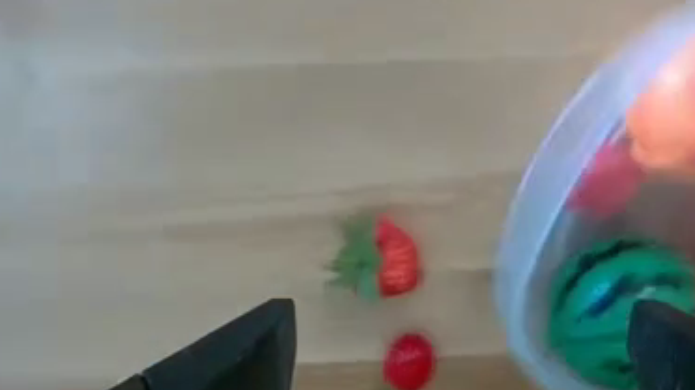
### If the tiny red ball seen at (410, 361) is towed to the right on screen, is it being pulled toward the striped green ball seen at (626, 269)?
yes

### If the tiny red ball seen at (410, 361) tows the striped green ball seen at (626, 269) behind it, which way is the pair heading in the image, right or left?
left

